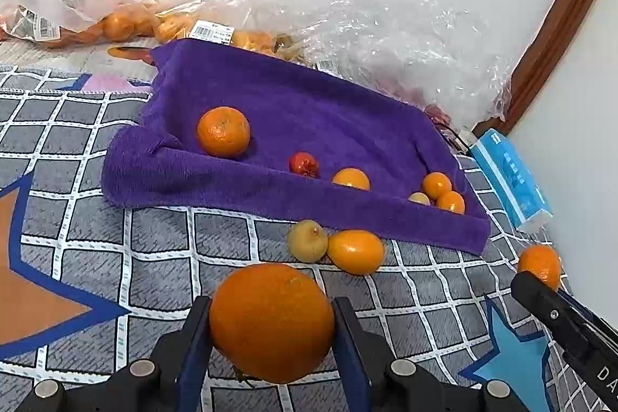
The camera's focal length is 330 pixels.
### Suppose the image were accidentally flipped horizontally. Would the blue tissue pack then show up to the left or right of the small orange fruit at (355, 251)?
left

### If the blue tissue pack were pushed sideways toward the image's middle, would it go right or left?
left

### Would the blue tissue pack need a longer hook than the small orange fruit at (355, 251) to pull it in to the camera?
yes

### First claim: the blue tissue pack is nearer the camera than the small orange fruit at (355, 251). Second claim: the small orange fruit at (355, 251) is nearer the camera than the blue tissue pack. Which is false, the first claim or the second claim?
the first claim

